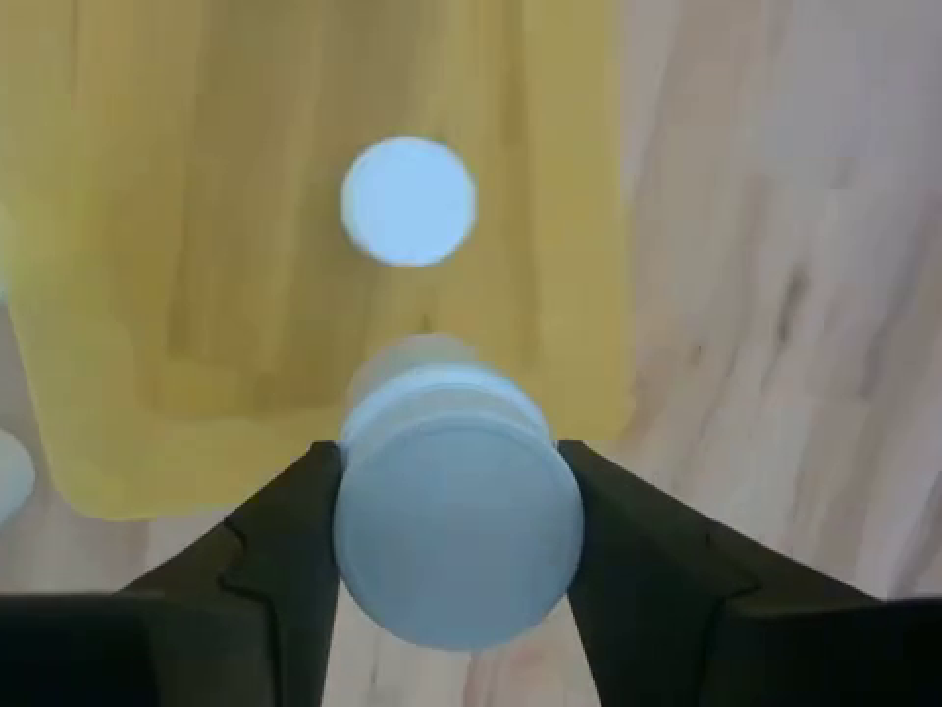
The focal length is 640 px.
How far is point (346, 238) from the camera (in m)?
0.25
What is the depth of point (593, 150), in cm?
25.0
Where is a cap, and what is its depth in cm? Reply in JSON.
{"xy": [409, 189], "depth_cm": 18.1}
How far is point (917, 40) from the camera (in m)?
0.25
